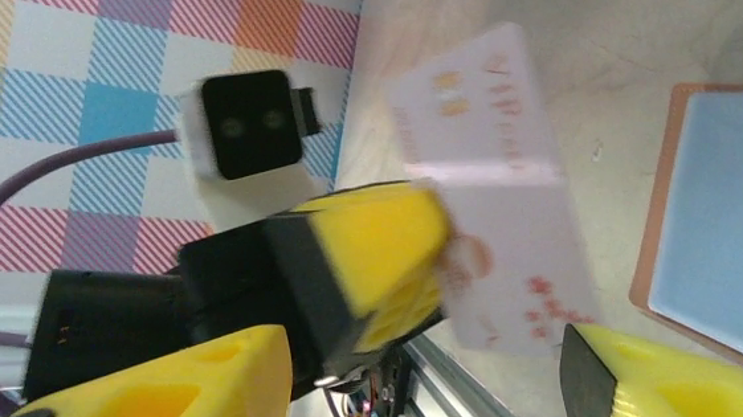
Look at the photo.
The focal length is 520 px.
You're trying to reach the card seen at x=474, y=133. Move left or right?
right
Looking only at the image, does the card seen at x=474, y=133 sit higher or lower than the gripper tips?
higher
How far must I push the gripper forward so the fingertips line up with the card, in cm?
approx. 5.7 centimetres
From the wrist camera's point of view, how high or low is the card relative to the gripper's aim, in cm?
1.8 centimetres up
